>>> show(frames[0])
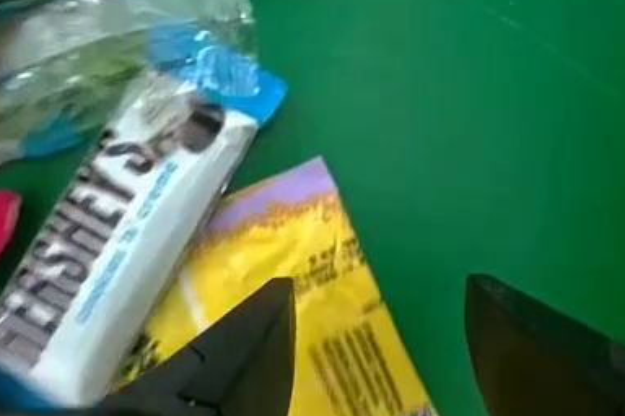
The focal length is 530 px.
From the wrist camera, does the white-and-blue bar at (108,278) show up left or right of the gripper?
left

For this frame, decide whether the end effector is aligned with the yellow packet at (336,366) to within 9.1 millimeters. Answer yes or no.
No

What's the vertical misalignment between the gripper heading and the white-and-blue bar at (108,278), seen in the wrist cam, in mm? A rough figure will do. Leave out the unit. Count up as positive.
6

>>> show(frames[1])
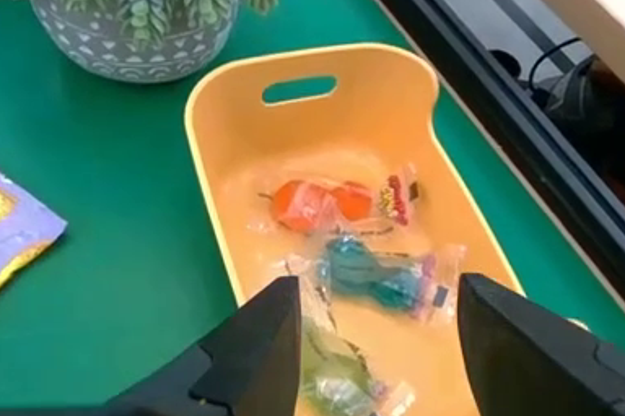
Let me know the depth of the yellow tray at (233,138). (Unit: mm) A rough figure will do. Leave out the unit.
222

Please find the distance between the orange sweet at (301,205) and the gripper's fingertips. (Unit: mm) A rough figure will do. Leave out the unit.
131

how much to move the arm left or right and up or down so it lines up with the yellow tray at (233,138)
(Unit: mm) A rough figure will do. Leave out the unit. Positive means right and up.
-50, 9

